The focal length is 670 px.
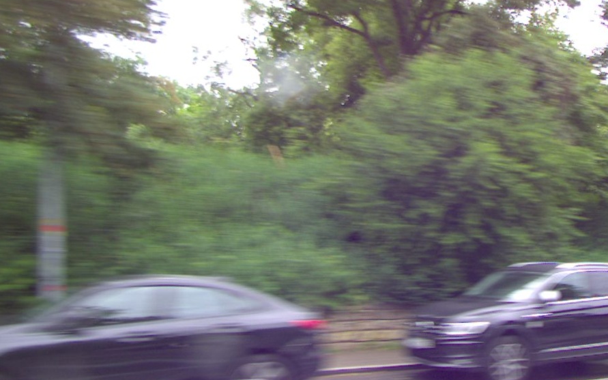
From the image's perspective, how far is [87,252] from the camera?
11097 millimetres

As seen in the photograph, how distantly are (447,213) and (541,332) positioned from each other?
3762 millimetres

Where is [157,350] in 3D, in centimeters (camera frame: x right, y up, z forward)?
(-144, -155, 692)

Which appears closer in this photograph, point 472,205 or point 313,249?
point 472,205

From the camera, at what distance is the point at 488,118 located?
1231 cm

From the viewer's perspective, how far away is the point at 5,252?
1060cm

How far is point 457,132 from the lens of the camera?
1214cm

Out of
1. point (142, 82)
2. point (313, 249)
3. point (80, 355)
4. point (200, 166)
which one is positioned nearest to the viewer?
point (80, 355)

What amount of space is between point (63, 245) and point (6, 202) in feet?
5.37

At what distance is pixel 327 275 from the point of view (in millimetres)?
11888

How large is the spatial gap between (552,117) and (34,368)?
11784 millimetres

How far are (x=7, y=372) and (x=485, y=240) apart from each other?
8.73 meters

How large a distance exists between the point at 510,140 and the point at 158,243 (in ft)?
21.1

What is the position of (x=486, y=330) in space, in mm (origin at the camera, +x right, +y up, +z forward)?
(2404, -1767, 8493)

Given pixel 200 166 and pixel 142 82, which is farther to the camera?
pixel 200 166

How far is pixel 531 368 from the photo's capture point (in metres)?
9.70

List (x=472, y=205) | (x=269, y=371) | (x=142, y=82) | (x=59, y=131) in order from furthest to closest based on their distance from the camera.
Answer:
(x=472, y=205)
(x=142, y=82)
(x=59, y=131)
(x=269, y=371)

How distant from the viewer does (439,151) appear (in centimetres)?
1207

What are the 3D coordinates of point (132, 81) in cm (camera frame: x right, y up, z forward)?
(-250, 152, 1073)

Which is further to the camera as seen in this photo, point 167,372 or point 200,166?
point 200,166

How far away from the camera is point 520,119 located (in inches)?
497

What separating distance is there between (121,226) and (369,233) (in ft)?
14.2

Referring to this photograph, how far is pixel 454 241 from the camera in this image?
12.5 m
